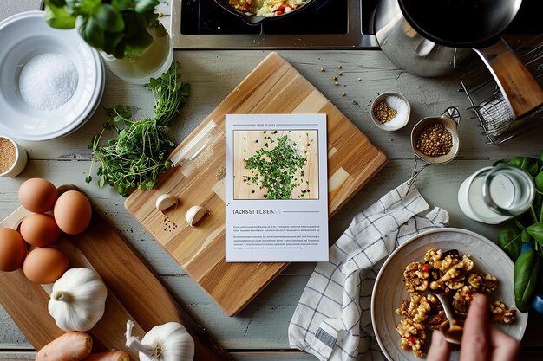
Tell me how far into the scene the glass milk bottle sits, measured from the camera.
94.5 centimeters.

What distance is there between the bunch of fresh thyme at (139, 138) and the white recipe card at (276, 187)?
20.0 centimeters.

From this vantage point, how far off is the bunch of fresh thyme at (139, 138)?
98.6 centimeters.

